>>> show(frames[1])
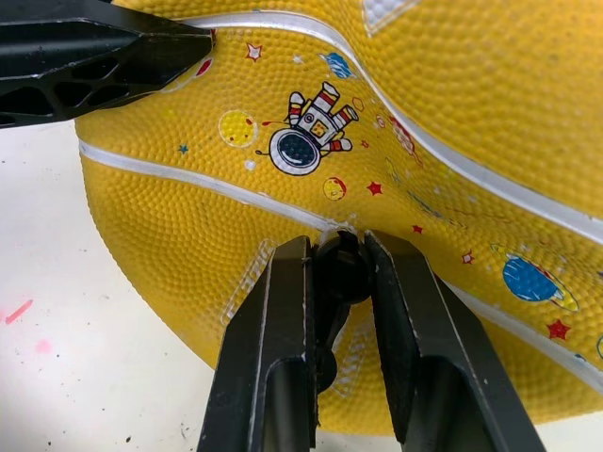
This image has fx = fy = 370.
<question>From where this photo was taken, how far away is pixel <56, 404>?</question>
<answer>approximately 16.5 centimetres</answer>
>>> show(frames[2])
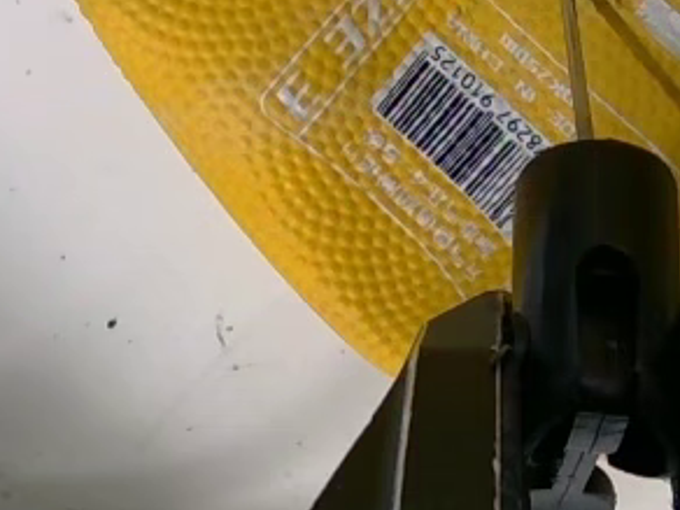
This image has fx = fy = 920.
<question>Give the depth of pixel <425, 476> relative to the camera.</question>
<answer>approximately 6.9 centimetres</answer>
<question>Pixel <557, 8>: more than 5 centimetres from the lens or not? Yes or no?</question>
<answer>yes</answer>
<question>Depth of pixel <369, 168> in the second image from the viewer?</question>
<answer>approximately 12.4 centimetres</answer>
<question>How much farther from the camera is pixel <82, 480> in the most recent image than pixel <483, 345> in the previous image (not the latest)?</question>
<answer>14.3 centimetres</answer>
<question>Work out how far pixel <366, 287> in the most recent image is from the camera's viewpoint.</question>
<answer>approximately 12.5 centimetres</answer>
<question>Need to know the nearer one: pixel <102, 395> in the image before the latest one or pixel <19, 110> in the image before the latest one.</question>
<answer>pixel <19, 110> in the image before the latest one</answer>
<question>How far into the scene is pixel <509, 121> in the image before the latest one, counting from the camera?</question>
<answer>approximately 6.0 centimetres</answer>
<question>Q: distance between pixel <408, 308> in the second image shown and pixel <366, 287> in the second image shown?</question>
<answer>approximately 0.6 centimetres</answer>
